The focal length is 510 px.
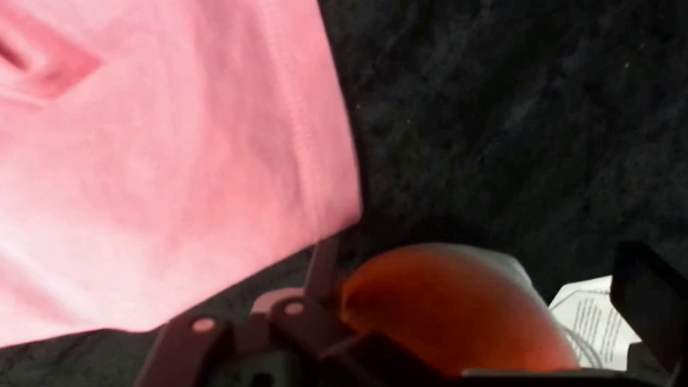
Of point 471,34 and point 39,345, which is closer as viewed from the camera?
point 471,34

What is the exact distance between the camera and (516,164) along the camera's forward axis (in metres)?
0.181

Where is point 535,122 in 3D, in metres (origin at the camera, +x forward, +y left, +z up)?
(0.174, -0.067, 0.025)

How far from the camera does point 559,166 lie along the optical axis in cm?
17.9

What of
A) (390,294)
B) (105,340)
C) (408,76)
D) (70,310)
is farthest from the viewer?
(105,340)

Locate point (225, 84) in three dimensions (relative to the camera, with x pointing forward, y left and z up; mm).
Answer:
(156, 36, 33)

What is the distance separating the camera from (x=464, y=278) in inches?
6.05

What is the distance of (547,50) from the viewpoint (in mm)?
165

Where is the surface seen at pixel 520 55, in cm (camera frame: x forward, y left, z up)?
(16.7, -5.9, 4.7)

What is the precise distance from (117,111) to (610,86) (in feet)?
0.527

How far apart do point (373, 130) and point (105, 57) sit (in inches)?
3.57

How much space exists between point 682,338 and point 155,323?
0.166 meters

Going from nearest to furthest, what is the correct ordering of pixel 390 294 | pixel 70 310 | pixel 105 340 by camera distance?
pixel 390 294 < pixel 70 310 < pixel 105 340

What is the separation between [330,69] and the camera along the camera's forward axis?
16.6 centimetres

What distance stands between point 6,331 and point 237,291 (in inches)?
3.32

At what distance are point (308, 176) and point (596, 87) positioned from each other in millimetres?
103

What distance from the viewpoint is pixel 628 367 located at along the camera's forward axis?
0.207m

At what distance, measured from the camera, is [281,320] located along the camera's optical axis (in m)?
0.112

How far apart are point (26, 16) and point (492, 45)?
0.499 ft

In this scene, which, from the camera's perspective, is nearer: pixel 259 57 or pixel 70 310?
pixel 259 57

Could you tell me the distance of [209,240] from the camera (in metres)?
0.172

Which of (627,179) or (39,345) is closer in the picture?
(627,179)

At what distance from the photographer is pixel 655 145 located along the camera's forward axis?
172mm
